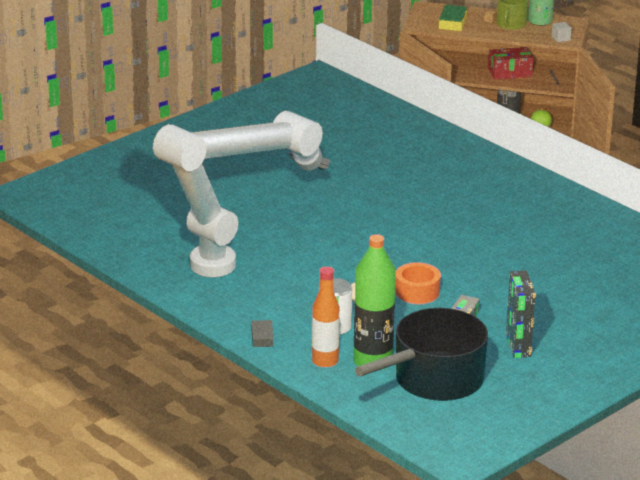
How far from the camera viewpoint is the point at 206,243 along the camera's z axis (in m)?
5.39

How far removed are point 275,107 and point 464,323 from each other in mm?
1291

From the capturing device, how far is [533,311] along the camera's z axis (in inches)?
199.70

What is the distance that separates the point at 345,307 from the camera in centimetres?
516.7

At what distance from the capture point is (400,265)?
547.0 centimetres

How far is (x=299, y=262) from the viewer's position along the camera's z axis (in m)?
5.47

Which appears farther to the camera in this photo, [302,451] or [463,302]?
[302,451]

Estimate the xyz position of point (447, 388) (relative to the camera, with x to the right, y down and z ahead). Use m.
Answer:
(0.274, 0.320, 4.962)

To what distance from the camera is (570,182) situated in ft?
19.15

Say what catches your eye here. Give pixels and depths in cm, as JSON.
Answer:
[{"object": "box", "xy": [520, 314], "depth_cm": 507.2}, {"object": "bottle", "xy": [374, 304], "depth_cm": 499.1}]

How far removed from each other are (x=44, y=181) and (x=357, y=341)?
3.722ft

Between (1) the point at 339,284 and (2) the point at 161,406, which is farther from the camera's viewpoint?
(2) the point at 161,406

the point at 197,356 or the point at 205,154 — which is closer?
the point at 205,154

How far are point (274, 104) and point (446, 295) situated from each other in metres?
1.05

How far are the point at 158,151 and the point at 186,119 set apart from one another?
919 millimetres

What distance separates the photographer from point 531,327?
509.3 centimetres

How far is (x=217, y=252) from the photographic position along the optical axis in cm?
540.1

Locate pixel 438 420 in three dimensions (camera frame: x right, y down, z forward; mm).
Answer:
(253, 385, 4914)
